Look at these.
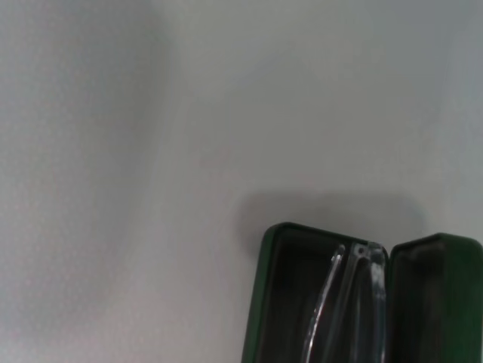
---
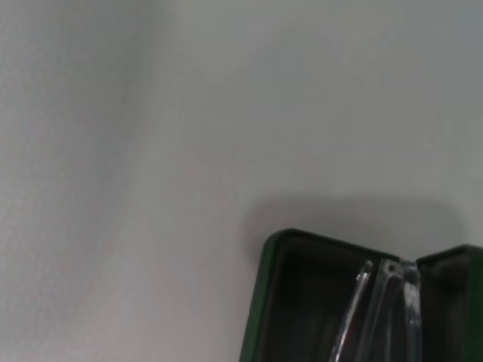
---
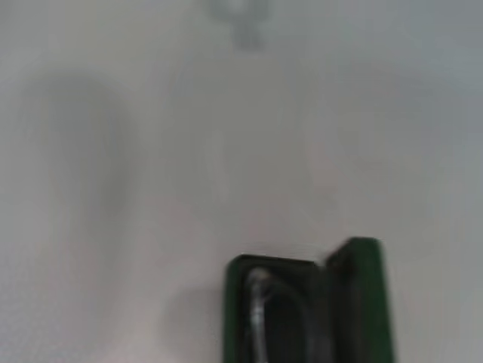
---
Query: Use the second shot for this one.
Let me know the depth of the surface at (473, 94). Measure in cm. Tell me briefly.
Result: Approximately 29.8 centimeters.
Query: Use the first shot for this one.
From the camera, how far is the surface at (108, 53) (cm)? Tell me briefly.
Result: Close to 24.0 centimeters.
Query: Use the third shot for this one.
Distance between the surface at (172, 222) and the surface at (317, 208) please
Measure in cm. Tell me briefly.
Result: Just about 11.2 centimeters.
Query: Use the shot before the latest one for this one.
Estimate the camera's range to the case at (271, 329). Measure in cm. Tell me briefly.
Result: It's 22.0 centimeters away.
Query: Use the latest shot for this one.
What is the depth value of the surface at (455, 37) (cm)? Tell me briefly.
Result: 48.3 centimeters from the camera.
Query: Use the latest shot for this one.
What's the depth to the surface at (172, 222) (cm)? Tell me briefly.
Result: Its depth is about 29.3 centimeters.
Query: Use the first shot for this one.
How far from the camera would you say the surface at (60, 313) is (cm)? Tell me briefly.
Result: The surface at (60, 313) sits about 20.9 centimeters away.
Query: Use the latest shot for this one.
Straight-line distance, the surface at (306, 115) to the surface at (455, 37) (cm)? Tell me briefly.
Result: Around 22.7 centimeters, point to point.
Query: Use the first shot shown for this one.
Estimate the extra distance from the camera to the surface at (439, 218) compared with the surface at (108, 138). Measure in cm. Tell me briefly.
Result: Close to 5.0 centimeters.
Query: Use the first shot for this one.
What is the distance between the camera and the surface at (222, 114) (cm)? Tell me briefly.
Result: 25.3 centimeters or so.
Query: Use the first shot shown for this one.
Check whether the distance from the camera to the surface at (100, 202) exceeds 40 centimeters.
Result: no
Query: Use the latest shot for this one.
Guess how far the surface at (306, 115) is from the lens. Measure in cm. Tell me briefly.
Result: Somewhere near 37.0 centimeters.
